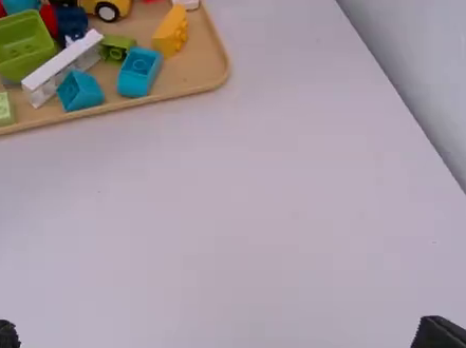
breadth of the yellow block located at x=170, y=35 = 3.4 centimetres.
longest side of the yellow block located at x=170, y=35 = 5.2 centimetres.
the wooden tray located at x=199, y=69 range from camera = 47.1 centimetres.
